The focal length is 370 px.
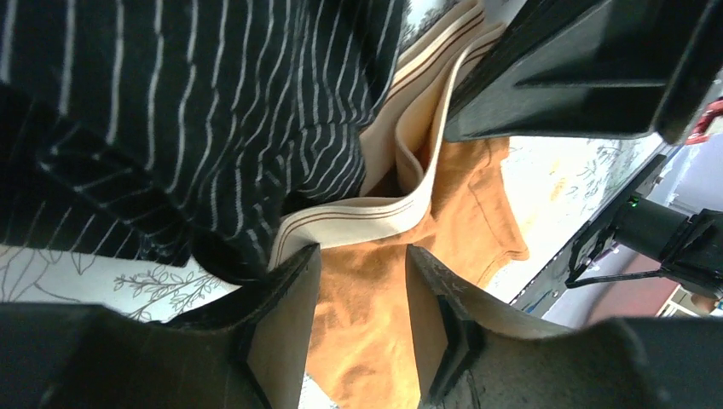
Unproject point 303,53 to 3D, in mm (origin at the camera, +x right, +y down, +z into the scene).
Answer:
(-14, -36, 85)

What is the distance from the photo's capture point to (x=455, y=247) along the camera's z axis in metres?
0.224

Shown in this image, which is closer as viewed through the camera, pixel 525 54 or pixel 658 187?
pixel 525 54

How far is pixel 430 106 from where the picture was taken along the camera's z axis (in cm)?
15.0

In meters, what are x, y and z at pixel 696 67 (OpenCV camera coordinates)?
(0.106, -0.045, 0.116)

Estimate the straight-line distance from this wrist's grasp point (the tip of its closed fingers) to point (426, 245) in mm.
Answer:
58

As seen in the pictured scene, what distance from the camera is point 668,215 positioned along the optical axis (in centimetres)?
41.9

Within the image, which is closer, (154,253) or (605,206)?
(154,253)

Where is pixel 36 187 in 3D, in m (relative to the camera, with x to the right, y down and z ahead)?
(-0.076, -0.005, 0.084)

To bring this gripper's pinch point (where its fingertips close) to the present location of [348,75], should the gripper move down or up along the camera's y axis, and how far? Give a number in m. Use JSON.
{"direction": "up", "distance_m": 0.055}

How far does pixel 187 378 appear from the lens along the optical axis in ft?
0.163

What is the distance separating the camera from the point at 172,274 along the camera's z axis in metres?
0.123

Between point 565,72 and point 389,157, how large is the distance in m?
0.073

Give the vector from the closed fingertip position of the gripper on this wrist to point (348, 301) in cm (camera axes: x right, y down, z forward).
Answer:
(-0.5, 2.4, 1.9)

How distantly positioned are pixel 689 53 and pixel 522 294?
12.21 inches

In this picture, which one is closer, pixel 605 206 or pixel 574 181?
pixel 574 181

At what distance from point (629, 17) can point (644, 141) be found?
0.369 metres

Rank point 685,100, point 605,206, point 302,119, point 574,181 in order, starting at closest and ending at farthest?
point 302,119, point 685,100, point 574,181, point 605,206

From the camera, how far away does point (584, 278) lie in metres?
0.483

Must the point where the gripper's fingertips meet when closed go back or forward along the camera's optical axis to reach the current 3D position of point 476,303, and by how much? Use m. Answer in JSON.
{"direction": "back", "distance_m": 0.065}

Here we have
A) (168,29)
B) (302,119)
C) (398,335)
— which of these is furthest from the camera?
(398,335)

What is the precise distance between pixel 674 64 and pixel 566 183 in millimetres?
215

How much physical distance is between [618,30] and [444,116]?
6.3 cm

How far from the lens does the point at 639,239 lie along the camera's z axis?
16.99 inches

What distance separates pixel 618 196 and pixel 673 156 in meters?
0.170

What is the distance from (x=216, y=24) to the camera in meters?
0.061

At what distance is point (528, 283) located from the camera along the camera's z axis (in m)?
0.386
